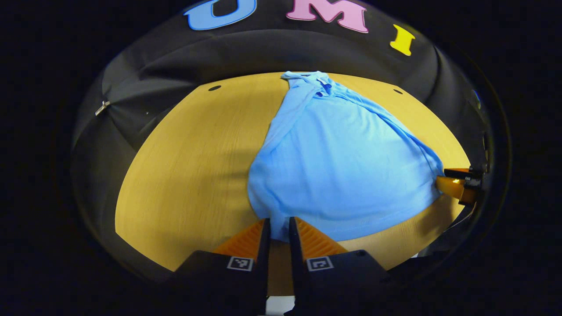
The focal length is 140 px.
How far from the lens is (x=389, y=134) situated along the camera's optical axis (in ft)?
0.72

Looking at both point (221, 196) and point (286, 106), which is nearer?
point (221, 196)

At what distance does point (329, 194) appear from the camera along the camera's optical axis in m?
0.16

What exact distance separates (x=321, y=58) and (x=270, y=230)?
68.4 centimetres

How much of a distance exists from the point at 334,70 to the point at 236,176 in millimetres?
670

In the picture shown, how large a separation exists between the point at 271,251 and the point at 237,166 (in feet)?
0.45

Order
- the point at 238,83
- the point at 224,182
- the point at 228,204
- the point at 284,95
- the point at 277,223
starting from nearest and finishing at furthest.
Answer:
the point at 277,223
the point at 228,204
the point at 224,182
the point at 284,95
the point at 238,83

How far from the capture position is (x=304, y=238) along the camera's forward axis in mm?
99

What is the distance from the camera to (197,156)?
0.22m

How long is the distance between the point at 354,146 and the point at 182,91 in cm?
75.4

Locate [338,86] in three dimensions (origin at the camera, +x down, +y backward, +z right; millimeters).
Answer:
(-270, -364, 186)

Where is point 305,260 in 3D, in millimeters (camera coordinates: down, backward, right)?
(73, -68, 16)

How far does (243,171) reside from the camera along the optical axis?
0.19m

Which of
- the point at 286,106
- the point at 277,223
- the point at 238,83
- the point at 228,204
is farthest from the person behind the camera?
the point at 238,83

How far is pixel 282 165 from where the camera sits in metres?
0.19

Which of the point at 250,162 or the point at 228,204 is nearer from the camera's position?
the point at 228,204

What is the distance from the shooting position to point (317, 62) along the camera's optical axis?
45.7 centimetres

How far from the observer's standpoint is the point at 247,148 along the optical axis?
220 mm

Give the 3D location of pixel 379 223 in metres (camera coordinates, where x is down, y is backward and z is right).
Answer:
(0.090, -0.128, 0.125)

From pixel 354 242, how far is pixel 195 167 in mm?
258

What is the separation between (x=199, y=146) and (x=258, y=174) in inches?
5.61

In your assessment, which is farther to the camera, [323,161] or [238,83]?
[238,83]

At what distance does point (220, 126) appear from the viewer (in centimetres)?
26.7
